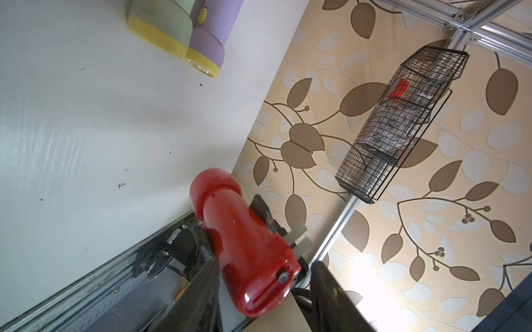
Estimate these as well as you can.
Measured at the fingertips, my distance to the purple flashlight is 9.5 inches.
